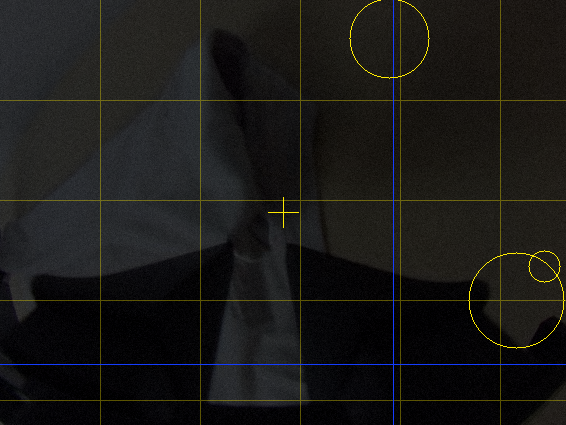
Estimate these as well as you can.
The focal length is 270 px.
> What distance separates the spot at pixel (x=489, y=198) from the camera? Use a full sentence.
As far as I can tell, the spot at pixel (x=489, y=198) is 0.109 metres from the camera.
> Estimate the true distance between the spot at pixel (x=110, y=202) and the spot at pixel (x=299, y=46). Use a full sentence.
Going straight from the spot at pixel (x=110, y=202) to the spot at pixel (x=299, y=46) covers 0.187 metres.
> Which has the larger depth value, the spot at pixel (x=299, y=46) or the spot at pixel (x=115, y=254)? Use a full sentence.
Between the spot at pixel (x=299, y=46) and the spot at pixel (x=115, y=254), the one lying at greater depth is the spot at pixel (x=115, y=254).
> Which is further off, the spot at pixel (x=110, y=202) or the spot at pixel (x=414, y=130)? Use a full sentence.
Looking at the spot at pixel (x=110, y=202) and the spot at pixel (x=414, y=130), the one further back is the spot at pixel (x=110, y=202).
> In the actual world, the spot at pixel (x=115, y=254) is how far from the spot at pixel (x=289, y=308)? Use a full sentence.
Measured in 3D, the distance from the spot at pixel (x=115, y=254) to the spot at pixel (x=289, y=308) is 0.151 metres.
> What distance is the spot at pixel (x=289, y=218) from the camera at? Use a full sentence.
Measured from the camera, the spot at pixel (x=289, y=218) is 0.143 metres away.
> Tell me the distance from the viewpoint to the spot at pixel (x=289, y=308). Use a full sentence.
Seen from the camera, the spot at pixel (x=289, y=308) lies at a depth of 0.148 metres.
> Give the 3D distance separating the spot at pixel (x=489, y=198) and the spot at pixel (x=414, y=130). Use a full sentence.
The straight-line distance between the spot at pixel (x=489, y=198) and the spot at pixel (x=414, y=130) is 0.055 metres.
